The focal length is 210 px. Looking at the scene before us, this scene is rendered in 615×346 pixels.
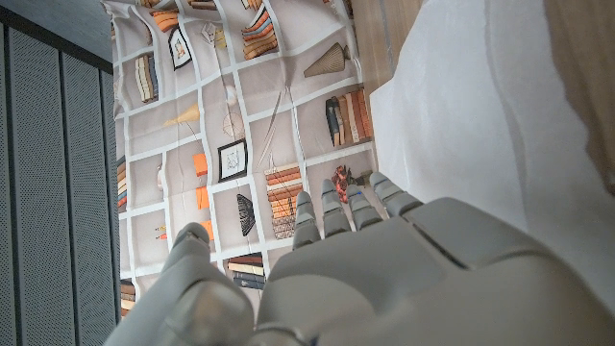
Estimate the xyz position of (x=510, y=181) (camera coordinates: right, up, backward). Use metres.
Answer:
(0.105, -0.001, -0.108)

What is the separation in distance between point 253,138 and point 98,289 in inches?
49.44

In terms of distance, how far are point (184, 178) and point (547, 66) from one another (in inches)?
29.69

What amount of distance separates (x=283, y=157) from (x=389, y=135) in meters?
0.37

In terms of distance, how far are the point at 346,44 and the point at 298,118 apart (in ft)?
0.74

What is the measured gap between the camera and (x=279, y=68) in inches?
25.03

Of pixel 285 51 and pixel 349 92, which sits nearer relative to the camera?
pixel 349 92

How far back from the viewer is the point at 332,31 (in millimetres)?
600

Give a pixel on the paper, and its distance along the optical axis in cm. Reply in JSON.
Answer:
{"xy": [481, 125], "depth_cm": 11.9}

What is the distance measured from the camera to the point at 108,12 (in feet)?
2.70

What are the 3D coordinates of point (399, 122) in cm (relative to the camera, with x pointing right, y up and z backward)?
(11.3, 6.1, -25.2)

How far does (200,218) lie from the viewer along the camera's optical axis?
25.62 inches

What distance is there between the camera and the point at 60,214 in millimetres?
1072

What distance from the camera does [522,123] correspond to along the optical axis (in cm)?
9.9

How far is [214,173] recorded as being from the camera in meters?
0.66

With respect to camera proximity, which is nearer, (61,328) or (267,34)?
(267,34)

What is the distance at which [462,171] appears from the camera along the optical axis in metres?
0.14

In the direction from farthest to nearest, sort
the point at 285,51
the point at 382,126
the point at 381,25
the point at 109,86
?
the point at 109,86 → the point at 285,51 → the point at 381,25 → the point at 382,126
